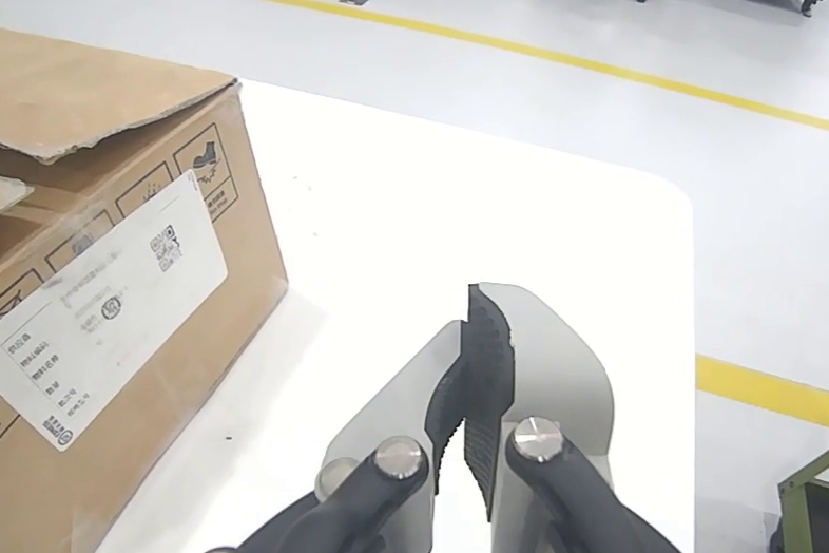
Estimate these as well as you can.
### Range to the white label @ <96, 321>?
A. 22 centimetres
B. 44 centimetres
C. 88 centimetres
A

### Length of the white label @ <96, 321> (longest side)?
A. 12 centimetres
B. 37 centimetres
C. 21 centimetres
A

